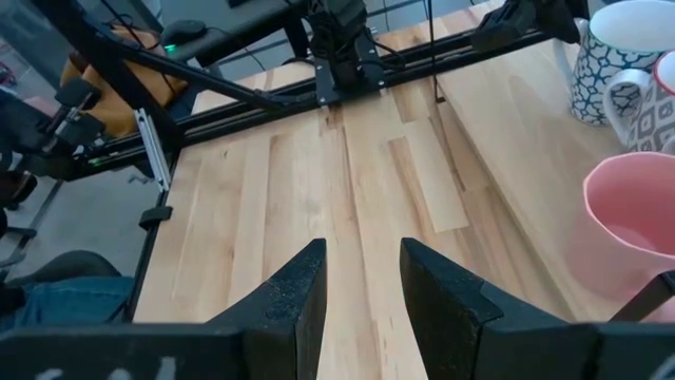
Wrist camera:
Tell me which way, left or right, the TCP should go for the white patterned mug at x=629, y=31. right
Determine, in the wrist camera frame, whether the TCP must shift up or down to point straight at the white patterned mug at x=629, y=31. up
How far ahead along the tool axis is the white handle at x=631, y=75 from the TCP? 0.230 metres
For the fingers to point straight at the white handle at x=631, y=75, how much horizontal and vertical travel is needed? 0.257 metres right / 0.046 metres up
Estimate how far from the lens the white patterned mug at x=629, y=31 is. 0.330 metres
